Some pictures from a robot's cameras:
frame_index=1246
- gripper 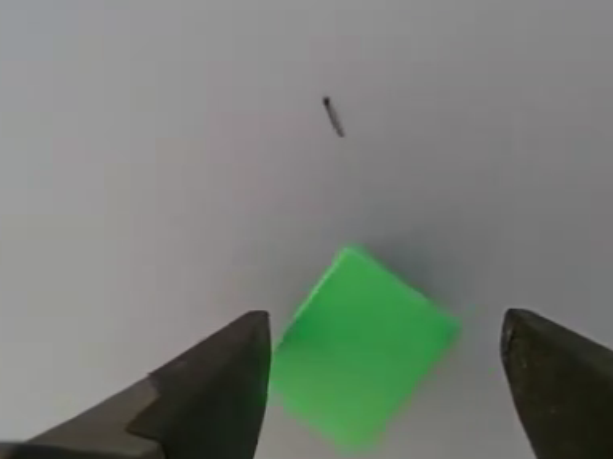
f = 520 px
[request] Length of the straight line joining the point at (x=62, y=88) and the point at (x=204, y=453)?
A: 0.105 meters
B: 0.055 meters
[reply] A
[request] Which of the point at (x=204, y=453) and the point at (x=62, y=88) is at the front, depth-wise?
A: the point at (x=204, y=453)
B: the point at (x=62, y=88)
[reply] A
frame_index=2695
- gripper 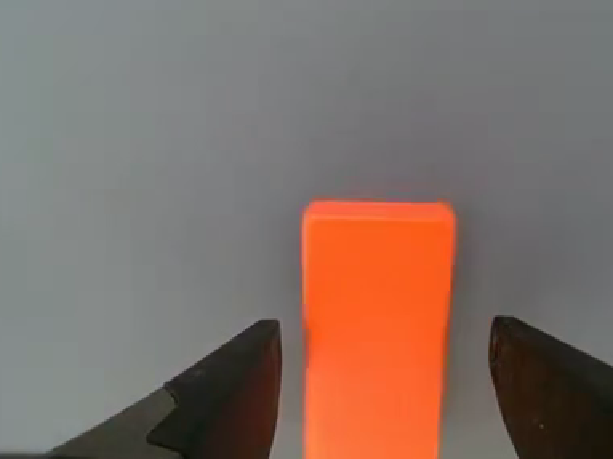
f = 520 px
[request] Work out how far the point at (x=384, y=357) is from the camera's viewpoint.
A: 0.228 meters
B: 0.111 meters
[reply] B
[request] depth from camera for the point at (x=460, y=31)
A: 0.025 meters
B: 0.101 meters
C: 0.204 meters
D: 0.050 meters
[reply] B
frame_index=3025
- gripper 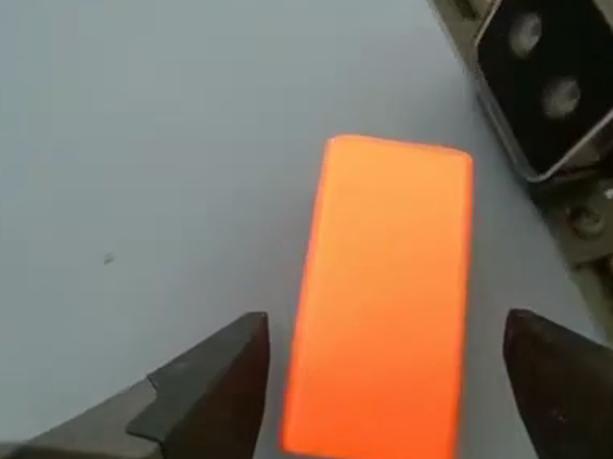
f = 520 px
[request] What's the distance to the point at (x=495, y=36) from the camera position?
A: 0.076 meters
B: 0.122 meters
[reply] B
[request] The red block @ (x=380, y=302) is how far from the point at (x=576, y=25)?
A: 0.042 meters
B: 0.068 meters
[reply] B
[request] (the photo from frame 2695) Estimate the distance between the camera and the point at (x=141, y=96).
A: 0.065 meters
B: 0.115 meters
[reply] B
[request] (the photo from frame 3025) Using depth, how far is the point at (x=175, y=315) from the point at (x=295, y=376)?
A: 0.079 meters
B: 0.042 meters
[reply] B
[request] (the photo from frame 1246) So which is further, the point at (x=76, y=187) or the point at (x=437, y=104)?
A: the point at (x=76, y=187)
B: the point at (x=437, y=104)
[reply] A
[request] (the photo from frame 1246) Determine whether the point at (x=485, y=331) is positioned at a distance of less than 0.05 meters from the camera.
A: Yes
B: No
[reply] B
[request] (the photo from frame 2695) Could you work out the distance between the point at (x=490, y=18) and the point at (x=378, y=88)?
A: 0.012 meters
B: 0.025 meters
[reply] B
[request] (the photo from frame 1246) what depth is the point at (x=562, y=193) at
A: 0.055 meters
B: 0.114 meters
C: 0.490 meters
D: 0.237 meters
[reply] B
